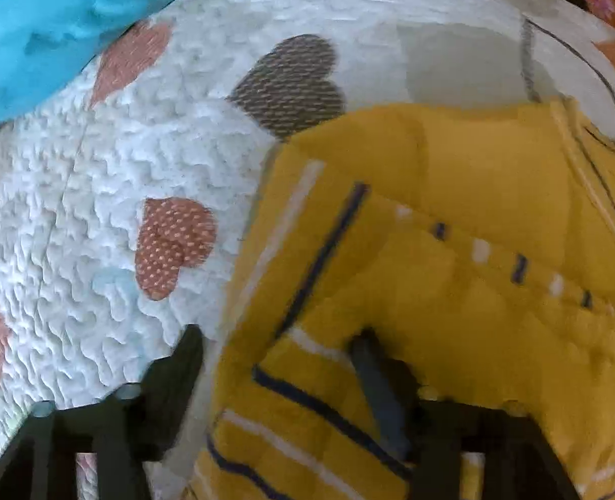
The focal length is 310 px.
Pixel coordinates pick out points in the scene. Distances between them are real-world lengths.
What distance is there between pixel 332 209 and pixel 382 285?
0.119 ft

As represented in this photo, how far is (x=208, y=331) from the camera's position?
0.509 feet

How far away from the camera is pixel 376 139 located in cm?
13.6

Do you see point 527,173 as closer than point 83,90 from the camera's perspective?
Yes

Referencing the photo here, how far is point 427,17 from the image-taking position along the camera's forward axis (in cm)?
15.7

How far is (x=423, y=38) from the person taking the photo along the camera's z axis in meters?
0.156

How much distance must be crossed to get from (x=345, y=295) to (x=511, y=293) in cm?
7.0

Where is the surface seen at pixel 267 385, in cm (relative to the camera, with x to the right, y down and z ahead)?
(-1.5, 5.3, 11.2)

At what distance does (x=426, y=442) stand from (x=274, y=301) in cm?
7.9

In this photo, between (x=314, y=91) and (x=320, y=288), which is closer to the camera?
(x=320, y=288)

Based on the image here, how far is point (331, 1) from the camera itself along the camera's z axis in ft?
0.563

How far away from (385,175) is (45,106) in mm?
341

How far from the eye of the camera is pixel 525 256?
111 millimetres

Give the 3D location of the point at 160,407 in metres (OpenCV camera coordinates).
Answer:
(-0.037, 0.041, 0.066)

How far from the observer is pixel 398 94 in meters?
0.154

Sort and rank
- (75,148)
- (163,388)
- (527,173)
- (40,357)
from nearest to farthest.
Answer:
(163,388)
(527,173)
(40,357)
(75,148)

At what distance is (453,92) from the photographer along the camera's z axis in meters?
0.148

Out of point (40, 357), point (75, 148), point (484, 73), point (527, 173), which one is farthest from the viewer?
point (75, 148)

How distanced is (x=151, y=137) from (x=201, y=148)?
45 millimetres

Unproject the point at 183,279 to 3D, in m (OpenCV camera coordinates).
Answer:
(-0.068, 0.017, 0.163)

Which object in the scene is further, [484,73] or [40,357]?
[40,357]

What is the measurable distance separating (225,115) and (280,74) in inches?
1.68

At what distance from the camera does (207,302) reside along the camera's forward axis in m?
0.158
